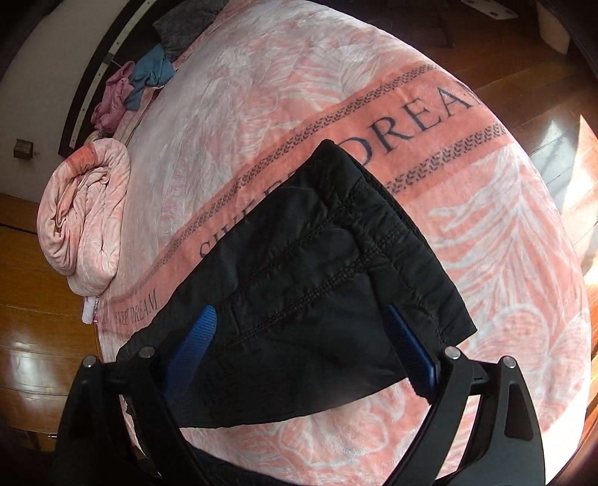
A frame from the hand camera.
Comparing point (313, 50) and point (219, 58), the smaller distance from the camera belongs to point (313, 50).
Comparing point (175, 368) and point (469, 116), the smaller distance from the camera belongs to point (175, 368).
Comparing point (172, 184) and point (297, 129), the smaller distance from the camera belongs to point (297, 129).
The distance between the lens and point (452, 309) is 12.8 cm.
